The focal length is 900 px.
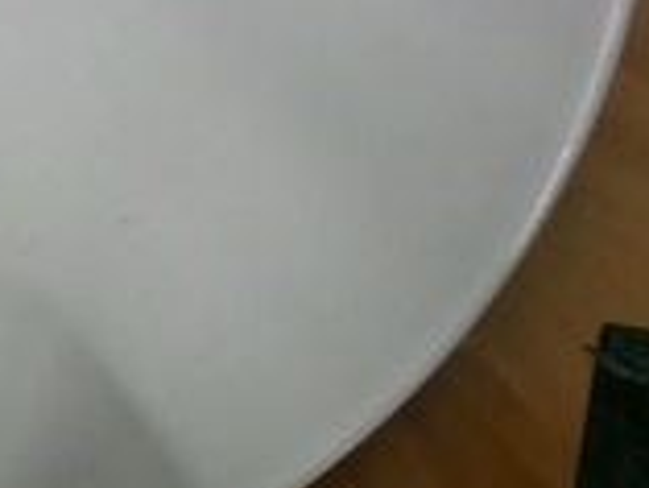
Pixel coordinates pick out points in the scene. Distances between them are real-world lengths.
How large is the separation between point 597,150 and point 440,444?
0.043m

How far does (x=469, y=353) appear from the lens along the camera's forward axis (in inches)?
4.73

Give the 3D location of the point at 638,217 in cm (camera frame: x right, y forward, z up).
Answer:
(3.9, 12.4, 0.3)

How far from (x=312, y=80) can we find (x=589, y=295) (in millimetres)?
45

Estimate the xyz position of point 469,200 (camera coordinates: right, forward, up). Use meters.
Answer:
(0.017, 0.112, 0.005)

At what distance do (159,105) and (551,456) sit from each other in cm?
6.9

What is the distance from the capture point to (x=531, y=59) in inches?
4.47

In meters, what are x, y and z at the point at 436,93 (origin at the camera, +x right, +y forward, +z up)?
(0.013, 0.117, 0.019)

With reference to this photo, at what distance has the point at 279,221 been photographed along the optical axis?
118mm

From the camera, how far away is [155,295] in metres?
0.116

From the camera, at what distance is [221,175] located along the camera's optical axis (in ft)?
0.395

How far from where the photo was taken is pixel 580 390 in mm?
119

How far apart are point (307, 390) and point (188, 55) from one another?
49mm

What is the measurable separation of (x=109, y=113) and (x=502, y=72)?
51 mm

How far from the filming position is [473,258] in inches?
4.33

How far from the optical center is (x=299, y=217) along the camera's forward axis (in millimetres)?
117

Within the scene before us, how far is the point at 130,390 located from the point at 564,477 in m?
0.056

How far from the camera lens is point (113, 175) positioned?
0.121m
